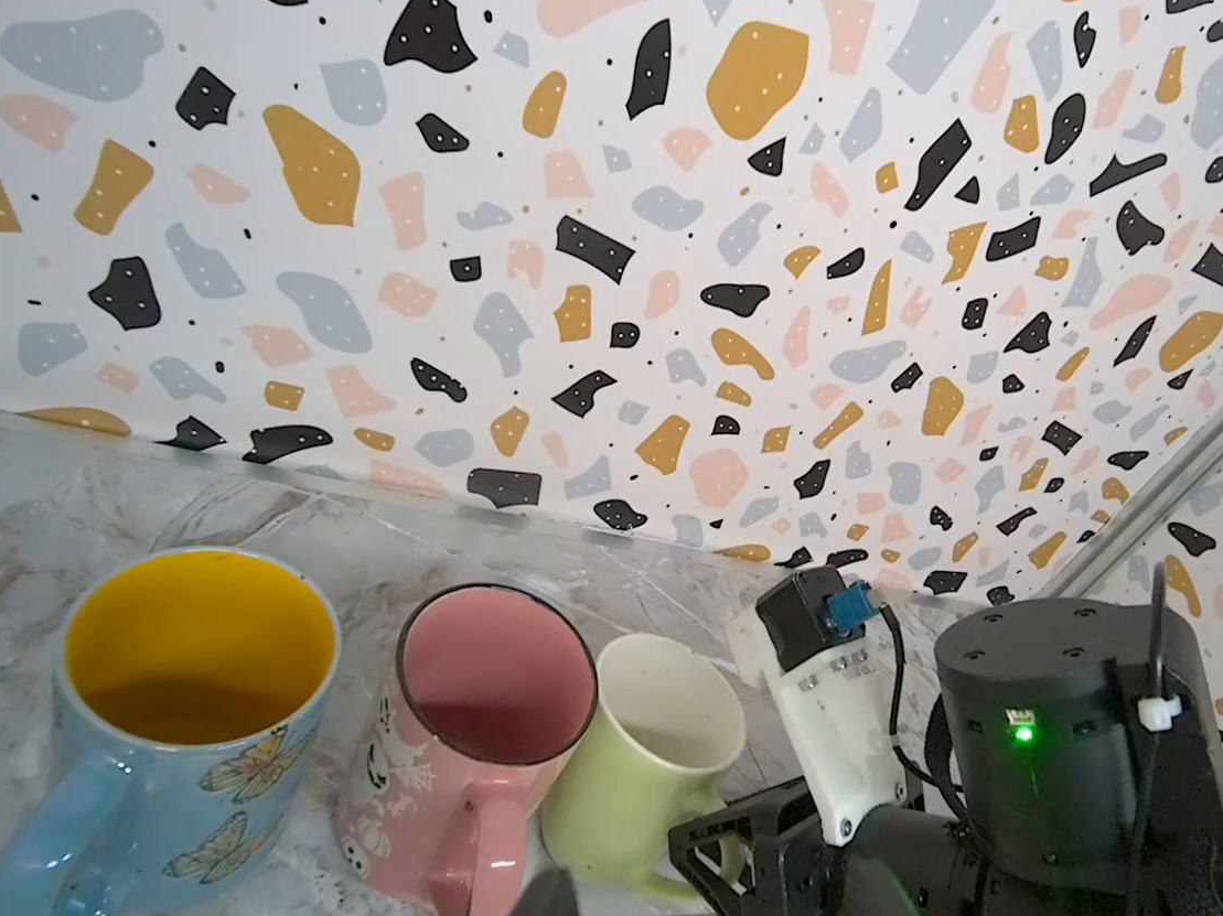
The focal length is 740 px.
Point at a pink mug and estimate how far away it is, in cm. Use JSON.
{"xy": [490, 693], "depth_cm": 36.8}
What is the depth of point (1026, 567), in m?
0.869
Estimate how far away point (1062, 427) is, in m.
0.731
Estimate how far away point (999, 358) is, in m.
0.648
